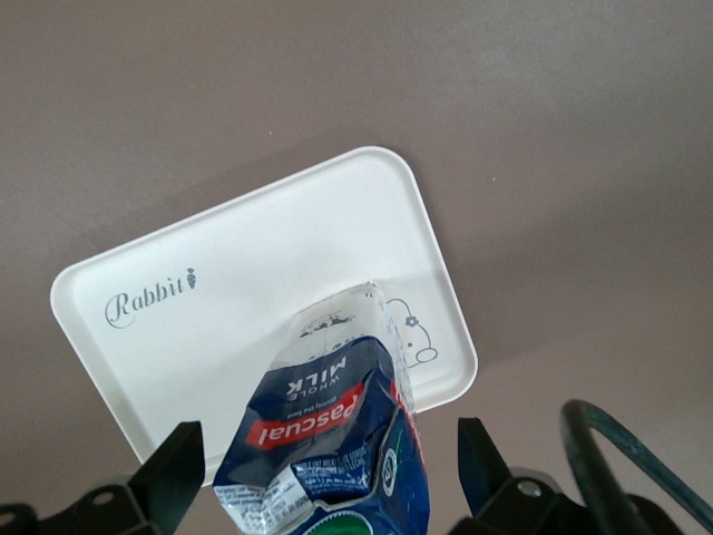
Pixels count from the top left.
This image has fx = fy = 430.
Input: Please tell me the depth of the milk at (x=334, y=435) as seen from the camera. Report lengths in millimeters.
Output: 158 millimetres
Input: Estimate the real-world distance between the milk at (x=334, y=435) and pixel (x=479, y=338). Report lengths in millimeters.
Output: 228 millimetres
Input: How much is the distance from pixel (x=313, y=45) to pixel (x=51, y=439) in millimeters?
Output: 399 millimetres
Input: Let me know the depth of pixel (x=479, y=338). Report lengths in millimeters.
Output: 358 millimetres
